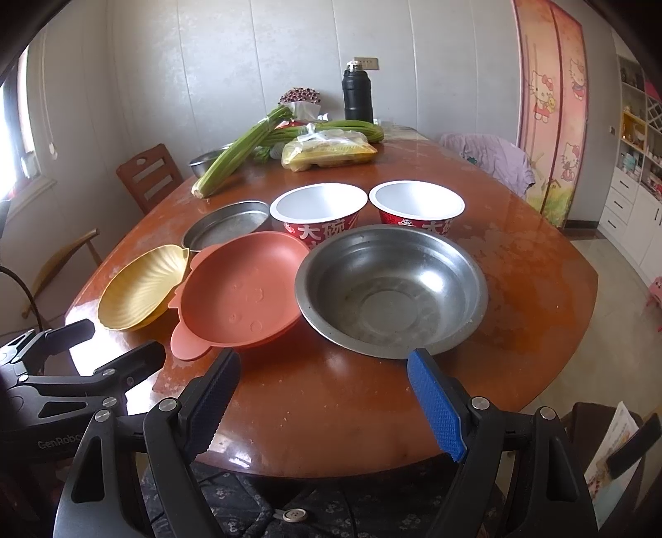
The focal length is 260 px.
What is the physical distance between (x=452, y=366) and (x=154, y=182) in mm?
1412

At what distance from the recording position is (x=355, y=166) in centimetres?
52.9

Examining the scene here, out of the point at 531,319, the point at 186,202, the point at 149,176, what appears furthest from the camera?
the point at 149,176

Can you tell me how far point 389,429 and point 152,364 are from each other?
0.149m

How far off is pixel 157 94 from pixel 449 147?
63.36 inches

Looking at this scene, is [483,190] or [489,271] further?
[483,190]

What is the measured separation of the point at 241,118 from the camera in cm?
105.8

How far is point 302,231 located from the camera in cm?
25.3

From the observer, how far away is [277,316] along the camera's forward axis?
218mm

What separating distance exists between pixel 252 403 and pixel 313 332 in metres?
0.075

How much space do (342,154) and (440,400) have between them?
1.755ft

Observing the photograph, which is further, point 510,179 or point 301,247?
point 510,179

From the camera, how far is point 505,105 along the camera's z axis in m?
0.969

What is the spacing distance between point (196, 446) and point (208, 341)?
0.118 meters

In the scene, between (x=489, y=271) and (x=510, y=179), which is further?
(x=510, y=179)

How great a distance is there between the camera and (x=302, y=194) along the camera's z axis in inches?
12.17

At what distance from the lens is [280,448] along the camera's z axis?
0.447ft

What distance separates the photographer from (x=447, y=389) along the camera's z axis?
0.079 m

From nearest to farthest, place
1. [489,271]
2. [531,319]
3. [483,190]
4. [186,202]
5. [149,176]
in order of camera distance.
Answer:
[531,319], [489,271], [483,190], [186,202], [149,176]

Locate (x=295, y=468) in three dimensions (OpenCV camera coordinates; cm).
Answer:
(-1.9, 11.3, 12.6)

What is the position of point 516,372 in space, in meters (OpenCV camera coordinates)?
(0.148, 0.069, 0.150)

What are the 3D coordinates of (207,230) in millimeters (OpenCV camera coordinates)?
(-188, -83, 368)

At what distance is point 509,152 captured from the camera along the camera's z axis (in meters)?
0.953
